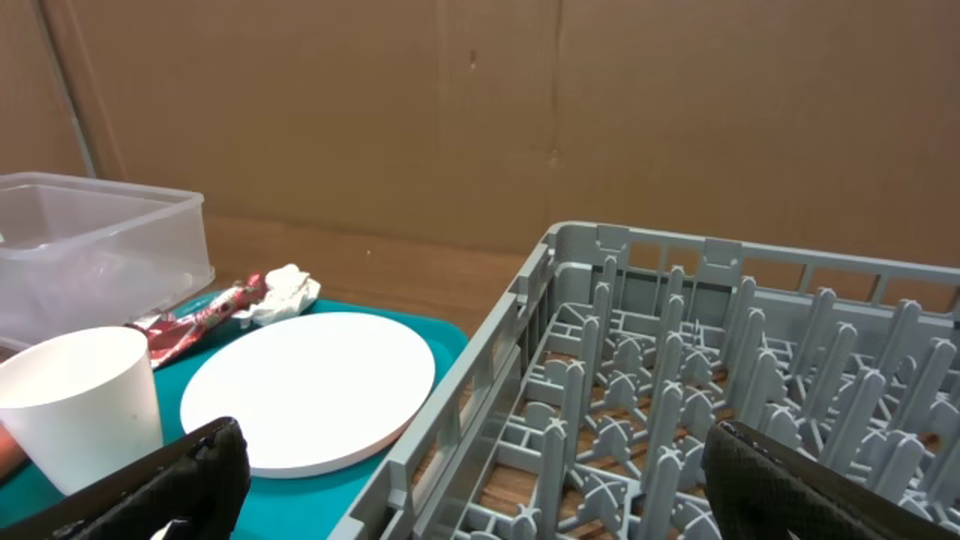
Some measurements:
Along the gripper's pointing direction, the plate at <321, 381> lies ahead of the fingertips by 10.1 inches.
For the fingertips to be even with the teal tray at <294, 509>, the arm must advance 5.3 inches.
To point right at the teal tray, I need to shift 4.4 inches to the left and 7.4 inches down.
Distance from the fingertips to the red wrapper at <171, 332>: 17.1 inches.
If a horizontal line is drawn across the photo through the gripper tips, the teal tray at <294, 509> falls below it.
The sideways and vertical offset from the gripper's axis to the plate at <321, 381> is 5.1 inches to the left and 7.2 inches down.
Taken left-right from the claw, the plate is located 5.1 inches to the left.
